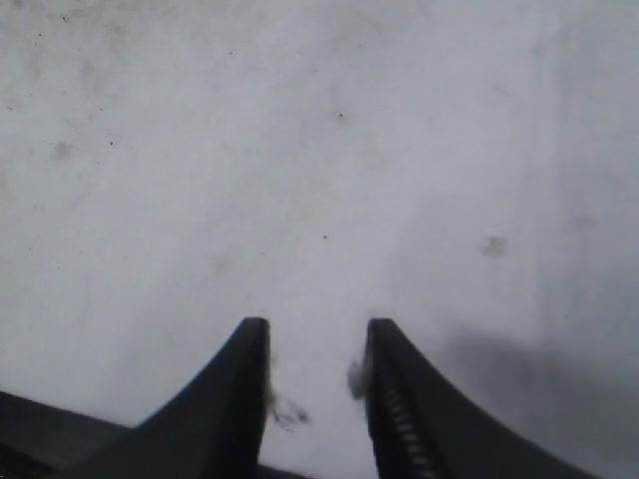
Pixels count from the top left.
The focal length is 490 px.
Camera distance of the surface at 506,23 (cm)? Answer in a sentence.

The distance between the lens and the surface at 506,23 is 15.9cm.

Camera distance of the surface at 505,250 (cm)? Answer in a sentence.

The distance between the lens and the surface at 505,250 is 14.4cm.

Camera distance of the surface at 128,61 (cm)? Answer in a sentence.

The distance between the lens and the surface at 128,61 is 22.7cm.

Camera distance of the surface at 164,156 (cm)? Answer in a sentence.

The distance between the lens and the surface at 164,156 is 20.6cm.

Camera distance of the surface at 384,162 (cm)? Answer in a sentence.

The distance between the lens and the surface at 384,162 is 16.6cm.

Camera distance of the surface at 16,200 (cm)? Answer in a sentence.

The distance between the lens and the surface at 16,200 is 23.8cm.

From where this photo was taken, how far away is the surface at 401,408 (cm)? Answer in a sentence.

From the viewpoint of this photo, the surface at 401,408 is 8.2cm away.

Length of the straight line joining the surface at 16,200 and the surface at 128,61 (cm)? Tell me briefly.

Straight-line distance, the surface at 16,200 to the surface at 128,61: 8.7cm.

